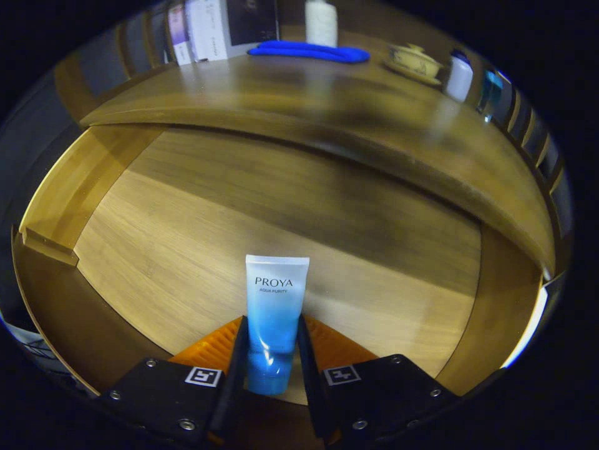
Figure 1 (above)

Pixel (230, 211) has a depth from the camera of 18.2 centimeters.
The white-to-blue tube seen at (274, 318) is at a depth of 11.2 centimeters.
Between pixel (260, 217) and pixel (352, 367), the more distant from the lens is pixel (260, 217).
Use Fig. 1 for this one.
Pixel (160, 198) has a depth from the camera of 18.5 centimeters.
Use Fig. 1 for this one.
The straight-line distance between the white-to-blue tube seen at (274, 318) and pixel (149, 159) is 27.8 centimeters.
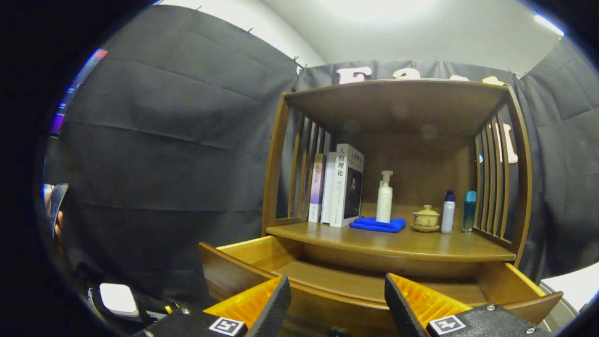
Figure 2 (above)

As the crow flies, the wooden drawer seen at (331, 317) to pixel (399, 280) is 11.3 centimeters.
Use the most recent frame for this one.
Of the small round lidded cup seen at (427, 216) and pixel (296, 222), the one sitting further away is pixel (296, 222).
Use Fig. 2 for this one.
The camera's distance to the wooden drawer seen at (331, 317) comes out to 15.9 centimeters.
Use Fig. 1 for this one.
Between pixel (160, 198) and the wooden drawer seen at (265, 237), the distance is 13.0 centimeters.
